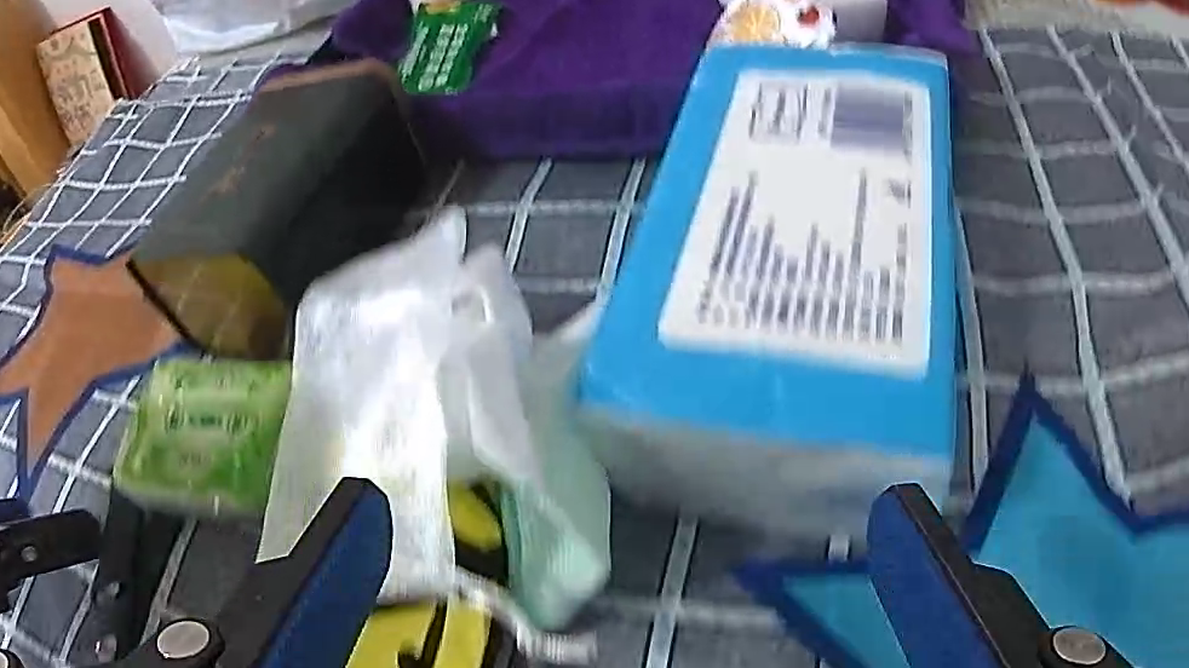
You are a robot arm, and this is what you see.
Operator: After spinning the image half a turn, is the green packet near <199, 450> on the left-hand side?
Robot: No.
Operator: Sorting detections by x ascending, would the green packet near <199, 450> come before or after an object sitting exactly at the image centre?
Robot: Before.
